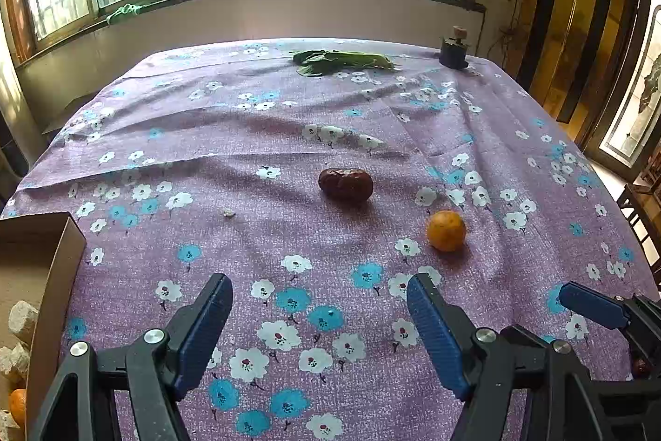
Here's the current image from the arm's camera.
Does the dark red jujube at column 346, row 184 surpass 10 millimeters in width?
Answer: Yes
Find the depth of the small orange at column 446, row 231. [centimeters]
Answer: 20.7 centimeters
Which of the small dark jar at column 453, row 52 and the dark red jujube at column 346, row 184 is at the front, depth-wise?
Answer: The dark red jujube
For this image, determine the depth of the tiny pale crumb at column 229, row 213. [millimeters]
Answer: 241 millimeters
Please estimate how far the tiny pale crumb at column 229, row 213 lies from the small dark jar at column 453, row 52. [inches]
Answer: 21.7 inches
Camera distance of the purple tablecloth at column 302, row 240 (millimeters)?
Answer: 229 millimeters
